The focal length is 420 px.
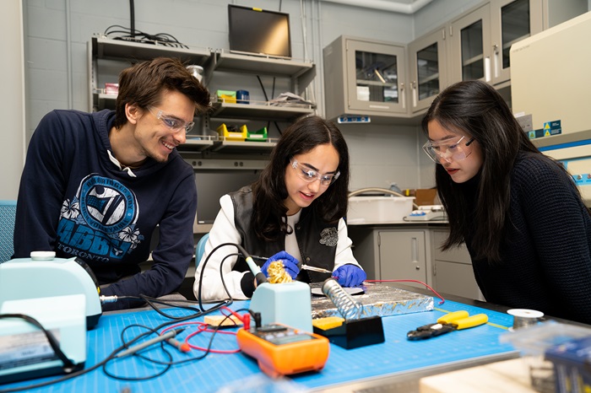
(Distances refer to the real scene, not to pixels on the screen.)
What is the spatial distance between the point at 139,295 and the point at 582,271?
109 cm

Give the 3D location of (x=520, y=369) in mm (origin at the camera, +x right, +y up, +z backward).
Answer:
(289, -223, -540)

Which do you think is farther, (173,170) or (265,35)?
(265,35)

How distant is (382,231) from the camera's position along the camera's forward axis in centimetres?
304

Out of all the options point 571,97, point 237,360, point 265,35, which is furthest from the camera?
point 265,35

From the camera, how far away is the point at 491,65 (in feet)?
9.75

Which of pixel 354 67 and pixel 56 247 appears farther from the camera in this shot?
pixel 354 67

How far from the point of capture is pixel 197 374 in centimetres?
59

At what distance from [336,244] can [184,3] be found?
257 cm

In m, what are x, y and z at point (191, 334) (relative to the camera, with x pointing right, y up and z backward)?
(-0.19, -0.26, -0.78)

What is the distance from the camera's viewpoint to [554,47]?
6.58 feet

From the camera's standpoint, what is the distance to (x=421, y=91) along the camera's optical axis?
3.56 meters

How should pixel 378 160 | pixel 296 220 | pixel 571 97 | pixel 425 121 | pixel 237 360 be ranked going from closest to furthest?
pixel 237 360, pixel 425 121, pixel 296 220, pixel 571 97, pixel 378 160

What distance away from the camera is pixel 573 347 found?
1.42 ft

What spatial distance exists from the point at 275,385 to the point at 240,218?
105cm

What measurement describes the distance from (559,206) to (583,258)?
13 centimetres

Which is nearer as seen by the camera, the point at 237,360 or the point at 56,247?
the point at 237,360

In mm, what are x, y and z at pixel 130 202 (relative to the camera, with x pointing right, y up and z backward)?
(-545, -21, -1388)

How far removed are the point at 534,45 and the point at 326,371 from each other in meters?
2.16

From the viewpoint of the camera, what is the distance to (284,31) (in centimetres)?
331

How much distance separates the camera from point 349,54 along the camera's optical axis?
11.2 feet

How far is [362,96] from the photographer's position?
3463 mm

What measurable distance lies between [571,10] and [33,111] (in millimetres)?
3579
